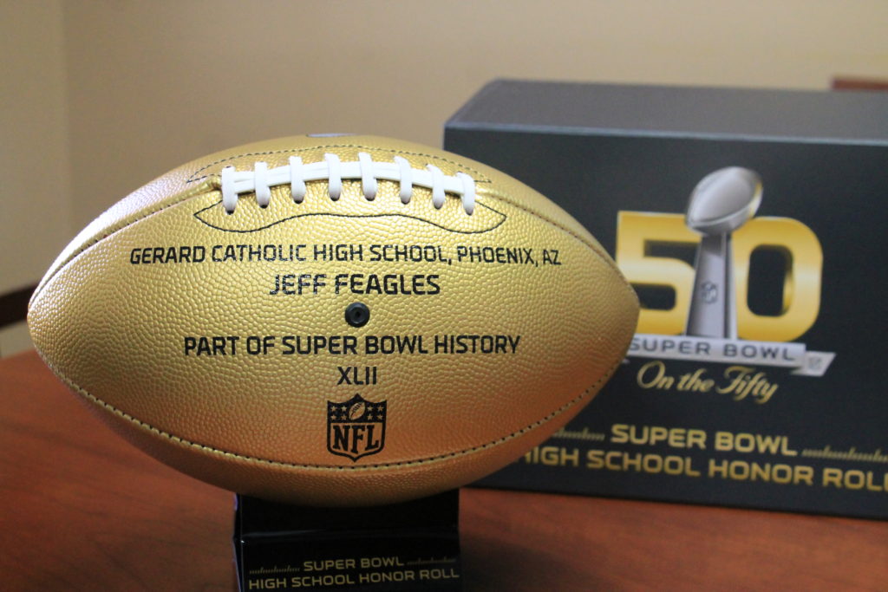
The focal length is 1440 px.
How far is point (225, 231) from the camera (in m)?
0.66
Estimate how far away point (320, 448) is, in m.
0.65
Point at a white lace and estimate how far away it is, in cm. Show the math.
Location: (341, 173)
Endpoints: (222, 178), (474, 180)
Size in pixels = √((474 - 222)² + (180 - 178)²) = 252 px
Actual size ≈ 11.6 cm
Depth = focal length × actual size / size in pixels = 1440 × 11.6 / 252 = 66.3 cm
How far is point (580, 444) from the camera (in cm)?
82.8
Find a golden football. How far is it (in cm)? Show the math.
Location: (335, 318)
Endpoints: (29, 318), (632, 322)
Size in pixels = √((632 - 29)² + (322 - 318)²) = 603 px
Actual size ≈ 27.6 cm
Depth = focal length × actual size / size in pixels = 1440 × 27.6 / 603 = 65.9 cm
